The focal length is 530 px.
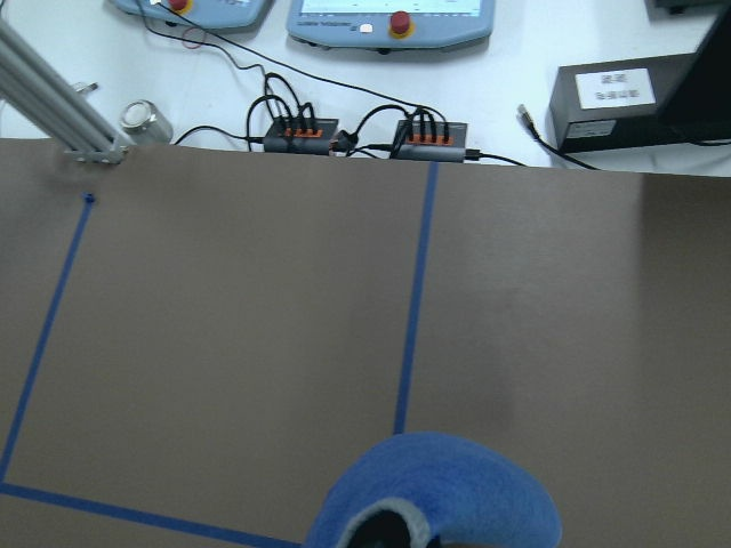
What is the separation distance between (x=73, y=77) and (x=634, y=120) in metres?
0.831

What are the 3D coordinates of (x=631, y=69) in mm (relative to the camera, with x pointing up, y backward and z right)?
(239, -619, 310)

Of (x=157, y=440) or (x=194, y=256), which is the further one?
(x=194, y=256)

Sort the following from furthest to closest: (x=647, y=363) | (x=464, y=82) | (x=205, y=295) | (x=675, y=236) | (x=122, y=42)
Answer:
(x=122, y=42), (x=464, y=82), (x=205, y=295), (x=675, y=236), (x=647, y=363)

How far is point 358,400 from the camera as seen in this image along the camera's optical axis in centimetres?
50.5

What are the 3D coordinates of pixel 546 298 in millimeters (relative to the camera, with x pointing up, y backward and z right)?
(-25, -510, 174)

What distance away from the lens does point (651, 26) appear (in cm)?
71.3

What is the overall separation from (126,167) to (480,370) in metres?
0.477

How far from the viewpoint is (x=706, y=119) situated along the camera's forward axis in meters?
0.541

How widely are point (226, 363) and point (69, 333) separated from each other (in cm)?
18.9

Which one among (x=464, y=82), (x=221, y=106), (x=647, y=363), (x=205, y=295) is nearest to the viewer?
(x=647, y=363)

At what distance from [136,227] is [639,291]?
21.24 inches

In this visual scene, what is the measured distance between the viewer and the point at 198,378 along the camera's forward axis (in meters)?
0.537

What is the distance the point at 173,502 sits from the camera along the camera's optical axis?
49.8 cm

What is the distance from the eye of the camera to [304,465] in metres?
0.492

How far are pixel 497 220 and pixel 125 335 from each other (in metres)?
0.413

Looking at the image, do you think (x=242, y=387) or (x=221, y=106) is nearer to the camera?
(x=242, y=387)

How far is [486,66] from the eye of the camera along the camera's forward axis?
0.731 meters

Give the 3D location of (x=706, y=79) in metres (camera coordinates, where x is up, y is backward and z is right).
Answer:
(0.175, -0.475, 0.307)

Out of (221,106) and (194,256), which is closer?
(194,256)

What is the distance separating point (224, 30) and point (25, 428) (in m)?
0.617

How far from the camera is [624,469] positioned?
0.450m

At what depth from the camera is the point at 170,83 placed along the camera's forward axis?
0.814m
